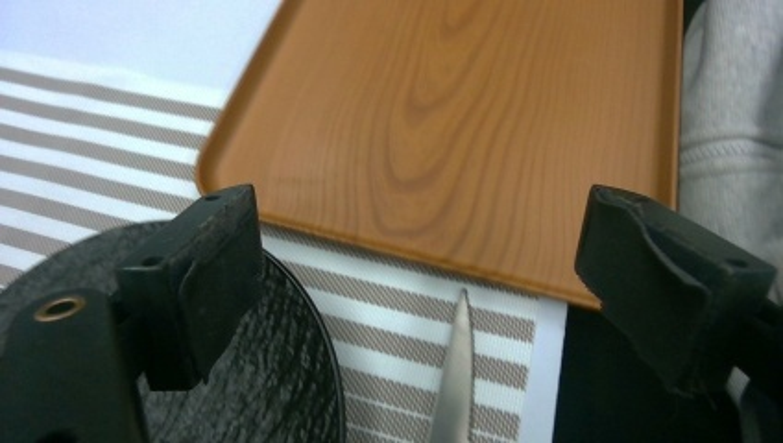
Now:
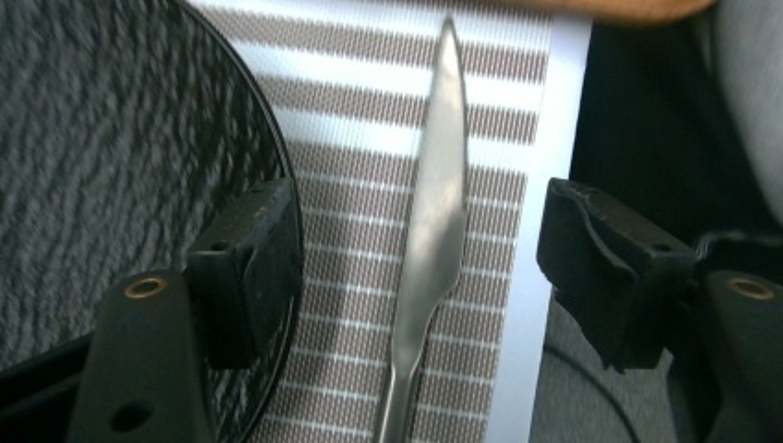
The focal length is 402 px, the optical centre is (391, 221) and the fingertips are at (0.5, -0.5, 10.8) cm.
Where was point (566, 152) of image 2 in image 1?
[551, 398]
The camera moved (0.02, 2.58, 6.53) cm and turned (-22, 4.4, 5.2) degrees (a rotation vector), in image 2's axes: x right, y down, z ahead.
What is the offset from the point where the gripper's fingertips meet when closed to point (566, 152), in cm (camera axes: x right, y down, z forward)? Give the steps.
Match in image 1: (551, 398)
Lens distortion: small
Without the rotation = (551, 398) rotated by (22, -4.4, -5.2) degrees = (512, 219)
Disparity in y = 219 − 152 = 67 px
Pixels from centre = 219 − 221 = -2 px
Depth = (focal length × move down − pixels from centre × move ahead) ÷ disparity = (402 × 2.58 − (-2) × 6.53) ÷ 67 = (1037.16 − (-13.06)) ÷ 67 = 1050.22 ÷ 67 = 15.7 cm
Right of the camera = (x − centre x) × depth ÷ focal length = (566 − 391) × 15.7 ÷ 402 = 6.8 cm
Down from the camera = (y − centre y) × depth ÷ focal length = (152 − 221) × 15.7 ÷ 402 = -2.7 cm
Offset = (right, down, depth) − fingertips = (6.8, -2.7, 15.7) − (0.5, -0.5, 10.8) = (6.3, -2.2, 4.9) cm
Between the fingers? no
